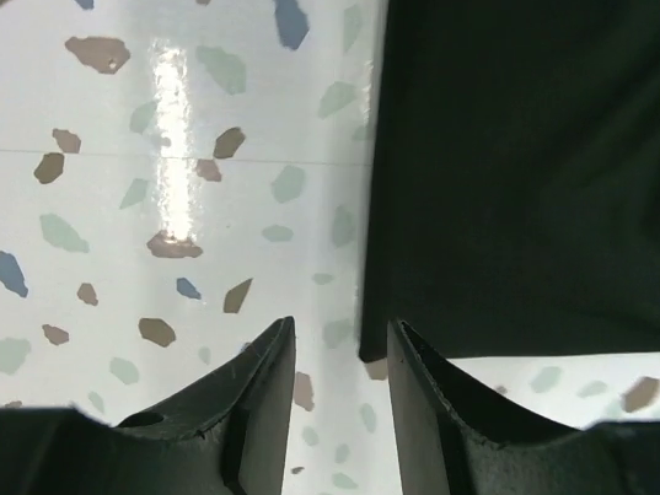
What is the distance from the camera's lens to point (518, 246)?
19.5 cm

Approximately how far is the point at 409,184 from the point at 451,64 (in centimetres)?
4.5

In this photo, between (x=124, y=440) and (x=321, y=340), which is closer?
(x=124, y=440)

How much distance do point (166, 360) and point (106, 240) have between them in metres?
0.057

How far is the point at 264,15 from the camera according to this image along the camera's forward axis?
0.170 metres

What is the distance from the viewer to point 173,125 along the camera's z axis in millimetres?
180

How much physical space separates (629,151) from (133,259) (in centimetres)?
20.0

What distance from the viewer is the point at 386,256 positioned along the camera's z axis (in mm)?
195

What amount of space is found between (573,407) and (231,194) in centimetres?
18.5

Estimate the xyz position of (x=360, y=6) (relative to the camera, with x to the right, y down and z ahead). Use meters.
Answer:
(0.011, -0.083, 0.170)

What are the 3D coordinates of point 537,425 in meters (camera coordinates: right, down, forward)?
(0.032, 0.027, 0.072)

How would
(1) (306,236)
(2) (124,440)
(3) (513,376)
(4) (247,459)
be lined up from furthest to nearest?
(3) (513,376) → (1) (306,236) → (4) (247,459) → (2) (124,440)

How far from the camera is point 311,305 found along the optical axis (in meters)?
0.203

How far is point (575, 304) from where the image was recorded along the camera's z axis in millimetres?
204

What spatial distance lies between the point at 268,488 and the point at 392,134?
5.05 inches

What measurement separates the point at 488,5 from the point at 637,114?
2.80 inches

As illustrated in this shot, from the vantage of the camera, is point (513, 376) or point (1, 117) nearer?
point (1, 117)

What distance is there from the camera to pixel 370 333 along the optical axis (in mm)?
205

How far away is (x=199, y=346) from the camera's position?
0.207 meters

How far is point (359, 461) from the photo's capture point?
228mm

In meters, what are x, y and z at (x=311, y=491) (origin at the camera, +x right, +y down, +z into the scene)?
(-0.009, 0.121, 0.233)

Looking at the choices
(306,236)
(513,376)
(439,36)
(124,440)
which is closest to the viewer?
(124,440)
